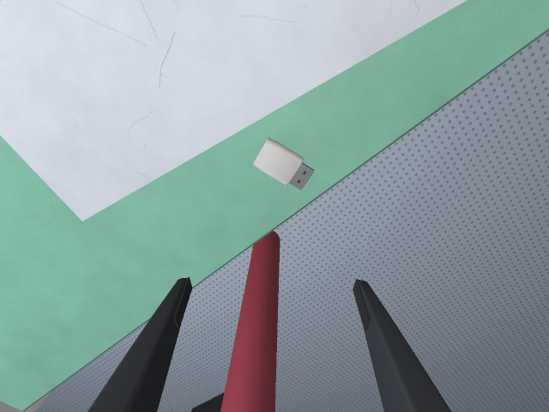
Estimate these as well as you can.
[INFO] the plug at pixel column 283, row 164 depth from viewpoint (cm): 14.5
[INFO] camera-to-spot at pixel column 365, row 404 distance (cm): 129.0
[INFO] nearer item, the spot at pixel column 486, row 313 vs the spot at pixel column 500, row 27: spot at pixel column 500, row 27
